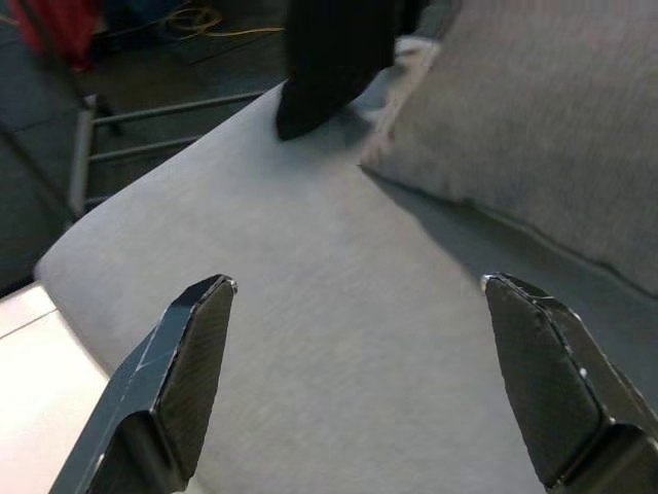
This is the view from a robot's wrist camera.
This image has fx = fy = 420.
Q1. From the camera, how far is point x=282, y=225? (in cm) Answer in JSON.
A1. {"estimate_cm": 39.1}

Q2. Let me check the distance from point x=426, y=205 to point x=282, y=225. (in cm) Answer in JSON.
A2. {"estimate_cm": 13.6}

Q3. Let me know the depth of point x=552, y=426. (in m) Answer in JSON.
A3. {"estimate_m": 0.078}

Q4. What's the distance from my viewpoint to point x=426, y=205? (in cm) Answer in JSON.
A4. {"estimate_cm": 39.4}

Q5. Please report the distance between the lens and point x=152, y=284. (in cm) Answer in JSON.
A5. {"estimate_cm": 35.8}

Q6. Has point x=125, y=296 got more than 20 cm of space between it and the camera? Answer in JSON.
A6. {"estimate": true}

